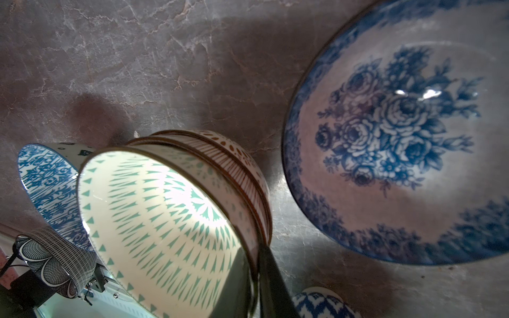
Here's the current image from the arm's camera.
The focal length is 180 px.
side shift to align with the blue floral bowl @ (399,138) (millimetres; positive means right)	+96
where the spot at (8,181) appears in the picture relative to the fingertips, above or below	above
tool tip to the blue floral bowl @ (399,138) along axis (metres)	0.048
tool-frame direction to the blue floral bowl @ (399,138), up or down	up
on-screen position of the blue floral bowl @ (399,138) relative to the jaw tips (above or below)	above
